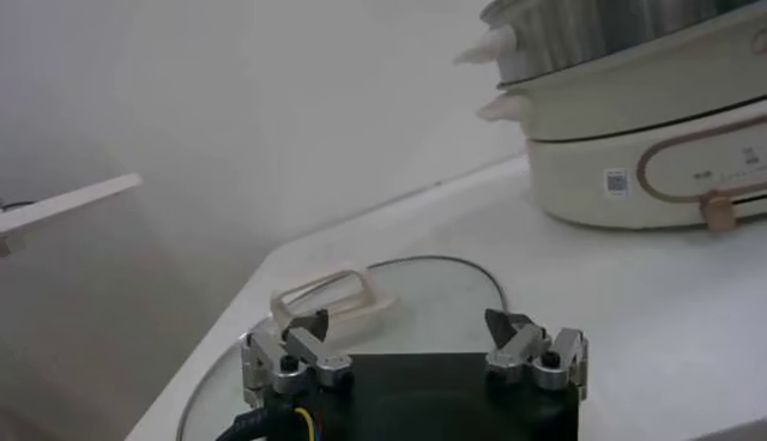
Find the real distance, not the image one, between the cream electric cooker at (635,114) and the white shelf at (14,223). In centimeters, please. 55.8
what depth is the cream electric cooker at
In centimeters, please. 27.7
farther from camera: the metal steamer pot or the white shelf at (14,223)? white shelf
